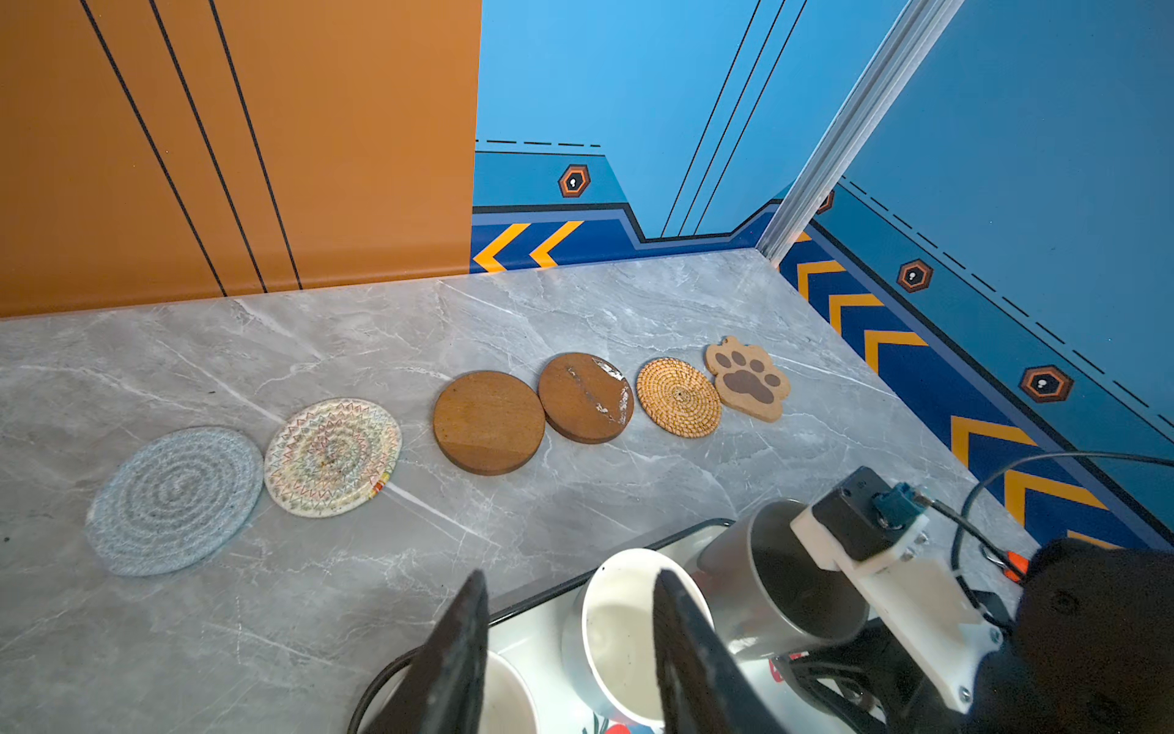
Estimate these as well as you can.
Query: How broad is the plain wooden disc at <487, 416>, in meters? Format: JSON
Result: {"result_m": 0.108}
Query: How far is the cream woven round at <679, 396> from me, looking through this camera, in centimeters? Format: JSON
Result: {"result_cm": 49.5}
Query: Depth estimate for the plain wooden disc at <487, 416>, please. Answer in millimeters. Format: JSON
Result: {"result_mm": 408}
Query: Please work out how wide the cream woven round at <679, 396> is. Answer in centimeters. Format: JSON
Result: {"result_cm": 10.7}
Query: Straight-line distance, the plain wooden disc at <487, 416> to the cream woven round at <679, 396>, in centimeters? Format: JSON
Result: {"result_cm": 23.1}
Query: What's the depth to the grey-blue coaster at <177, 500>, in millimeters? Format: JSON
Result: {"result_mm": 311}
